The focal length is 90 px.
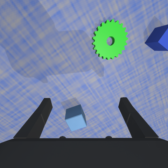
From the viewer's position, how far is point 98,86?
17.4cm

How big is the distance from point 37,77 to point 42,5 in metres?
0.105

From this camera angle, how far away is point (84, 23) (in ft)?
0.432

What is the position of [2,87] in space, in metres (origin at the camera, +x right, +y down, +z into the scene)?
(-0.144, 0.007, 0.155)

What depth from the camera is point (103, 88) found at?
176 millimetres

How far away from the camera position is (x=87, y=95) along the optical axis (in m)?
0.178

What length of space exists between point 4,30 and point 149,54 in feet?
0.787

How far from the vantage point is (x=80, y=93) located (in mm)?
175

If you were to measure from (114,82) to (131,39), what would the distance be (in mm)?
80

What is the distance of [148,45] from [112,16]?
0.263 feet

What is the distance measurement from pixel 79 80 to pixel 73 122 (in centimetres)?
7.9

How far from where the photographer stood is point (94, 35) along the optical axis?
139 millimetres

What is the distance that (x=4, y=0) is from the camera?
0.114 m

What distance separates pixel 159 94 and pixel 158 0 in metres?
0.176

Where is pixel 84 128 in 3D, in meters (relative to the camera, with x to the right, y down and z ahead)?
(0.001, 0.109, 0.211)

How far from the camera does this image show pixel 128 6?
0.130 m

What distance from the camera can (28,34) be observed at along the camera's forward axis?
130 millimetres

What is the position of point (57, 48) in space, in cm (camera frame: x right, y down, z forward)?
(-4.3, -5.7, 14.1)
